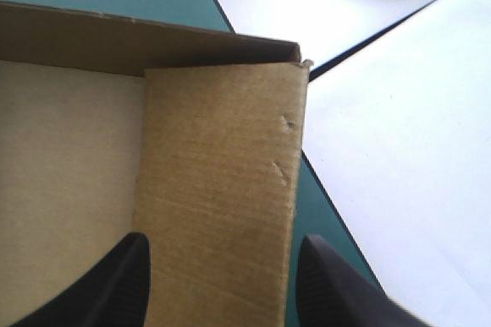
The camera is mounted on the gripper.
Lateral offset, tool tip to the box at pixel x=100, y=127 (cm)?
8.1 cm left to line up with the box at pixel x=100, y=127.
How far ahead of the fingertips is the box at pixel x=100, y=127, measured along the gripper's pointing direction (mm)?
163 mm along the approach axis.
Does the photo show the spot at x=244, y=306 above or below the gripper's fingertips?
The spot at x=244, y=306 appears below the gripper's fingertips in the photo.
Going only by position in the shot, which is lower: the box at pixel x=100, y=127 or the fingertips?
The fingertips are lower in the shot.
